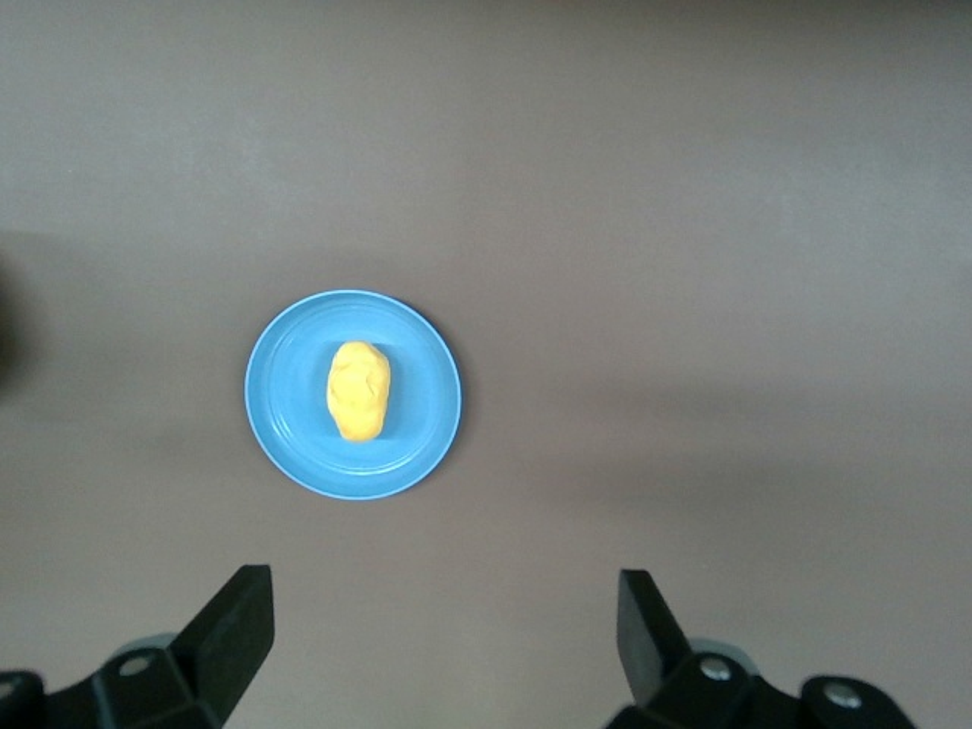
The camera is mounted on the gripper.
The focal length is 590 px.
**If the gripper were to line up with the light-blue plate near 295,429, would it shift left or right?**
Left, I think.

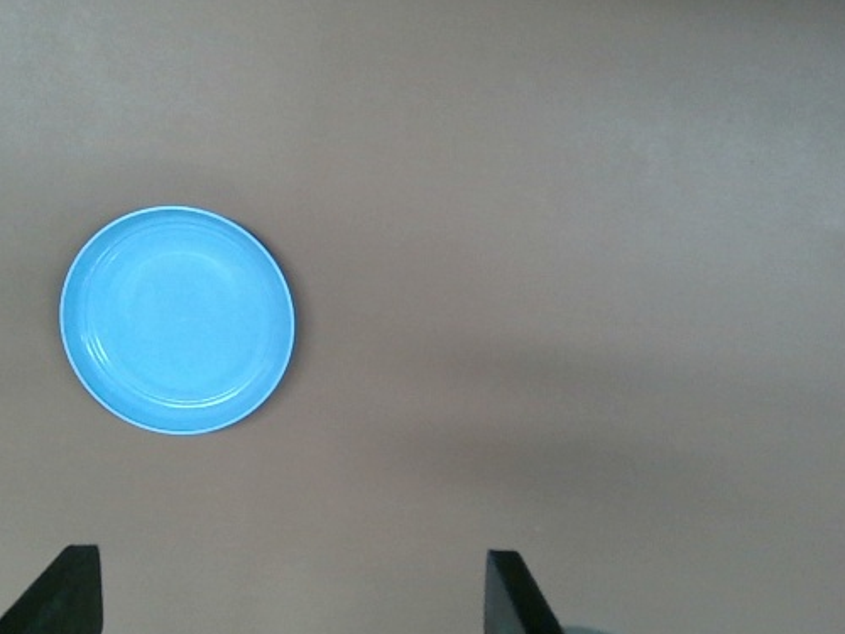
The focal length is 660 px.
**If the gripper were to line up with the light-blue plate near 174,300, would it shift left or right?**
Left, I think.

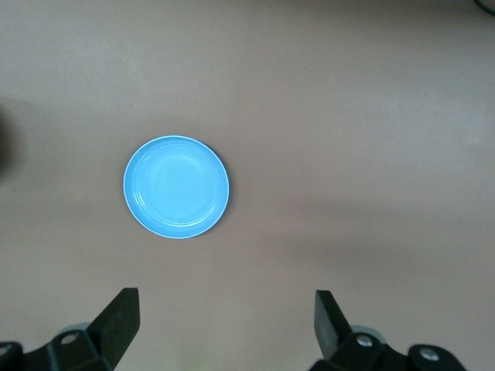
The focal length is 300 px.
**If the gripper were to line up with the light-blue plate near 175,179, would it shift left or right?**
Left, I think.

